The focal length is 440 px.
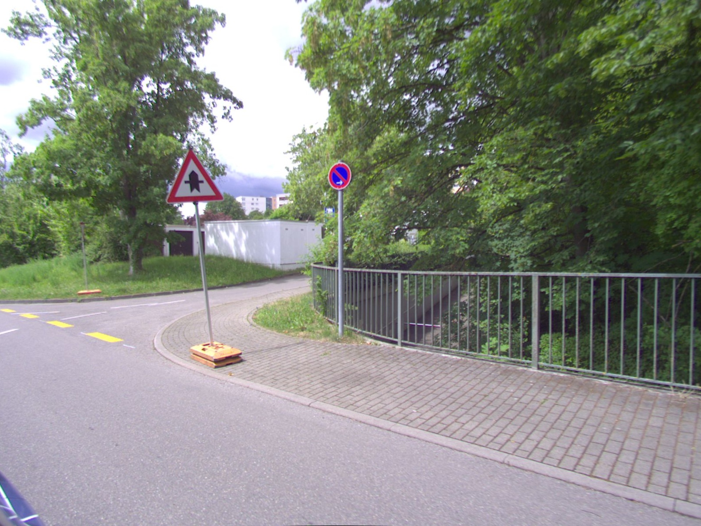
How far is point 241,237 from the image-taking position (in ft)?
86.6

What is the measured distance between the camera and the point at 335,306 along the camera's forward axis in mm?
8581

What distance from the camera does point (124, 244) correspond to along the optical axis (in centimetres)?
2539

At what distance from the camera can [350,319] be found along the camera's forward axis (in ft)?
24.3

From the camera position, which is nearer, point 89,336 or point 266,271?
point 89,336

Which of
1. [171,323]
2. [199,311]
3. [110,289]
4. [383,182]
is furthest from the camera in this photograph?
[110,289]

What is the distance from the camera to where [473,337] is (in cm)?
1091

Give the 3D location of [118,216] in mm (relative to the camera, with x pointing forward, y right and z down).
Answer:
(25717, -13823, -2703)

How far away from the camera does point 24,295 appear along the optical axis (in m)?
17.8

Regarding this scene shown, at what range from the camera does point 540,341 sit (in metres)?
9.04

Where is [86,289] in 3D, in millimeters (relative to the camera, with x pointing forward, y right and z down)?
(17671, -10786, 1081)

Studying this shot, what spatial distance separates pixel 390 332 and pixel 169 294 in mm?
9252

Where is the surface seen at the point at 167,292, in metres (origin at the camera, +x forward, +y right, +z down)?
(18.50, -7.82, 1.23)

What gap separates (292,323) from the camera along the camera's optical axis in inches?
330

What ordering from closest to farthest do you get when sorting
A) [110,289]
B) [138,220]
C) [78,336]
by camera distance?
[78,336] < [110,289] < [138,220]

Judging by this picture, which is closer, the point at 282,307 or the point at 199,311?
the point at 282,307

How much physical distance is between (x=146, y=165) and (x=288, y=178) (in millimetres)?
20936

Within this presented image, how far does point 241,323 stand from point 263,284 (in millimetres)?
12138

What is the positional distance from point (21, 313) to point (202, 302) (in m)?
5.21

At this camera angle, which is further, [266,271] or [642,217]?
[266,271]

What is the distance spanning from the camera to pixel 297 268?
2660cm

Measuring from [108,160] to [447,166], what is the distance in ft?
60.3

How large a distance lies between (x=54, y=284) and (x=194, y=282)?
6550mm
